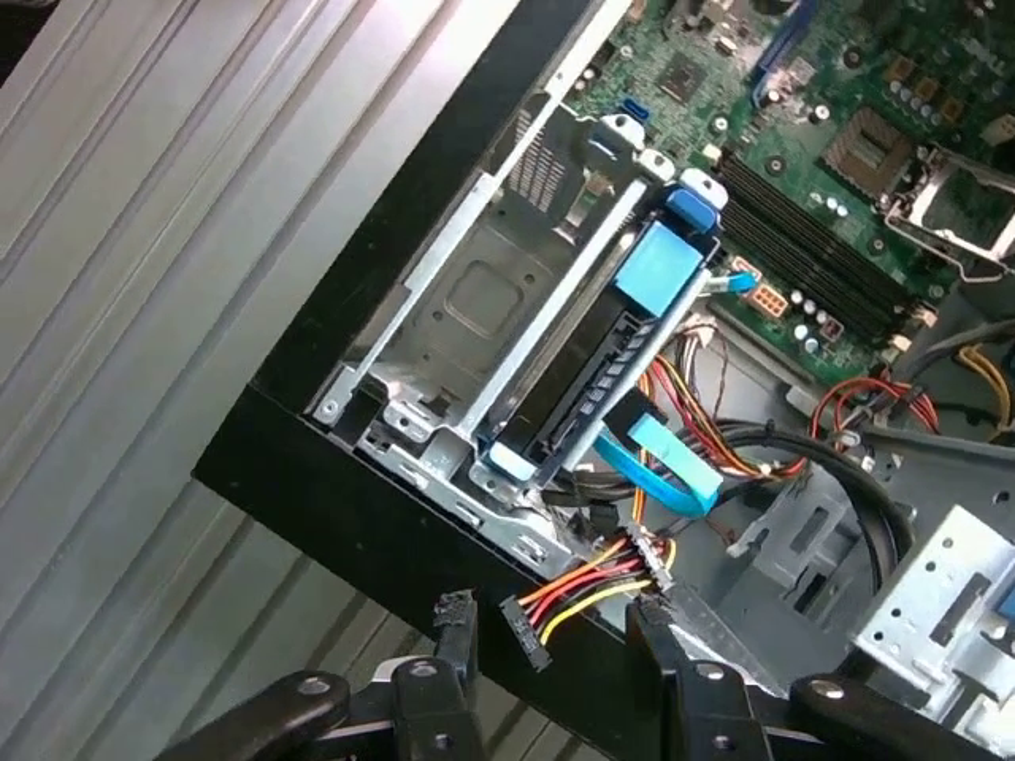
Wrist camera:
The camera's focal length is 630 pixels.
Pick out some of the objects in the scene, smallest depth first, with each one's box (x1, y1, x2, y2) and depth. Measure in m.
- multicolored power cable: [519, 537, 677, 647]; 0.203 m
- silver metal bracket: [357, 430, 577, 579]; 0.206 m
- silver metal bracket: [371, 363, 442, 444]; 0.214 m
- silver metal bracket: [853, 507, 1015, 756]; 0.219 m
- silver metal bracket: [726, 472, 848, 590]; 0.323 m
- black cable bundle: [896, 319, 1015, 382]; 0.347 m
- black RAM slot: [723, 201, 899, 341]; 0.352 m
- black RAM slot: [722, 155, 917, 327]; 0.354 m
- silver metal bracket: [885, 149, 1015, 282]; 0.354 m
- green motherboard: [568, 0, 1015, 385]; 0.355 m

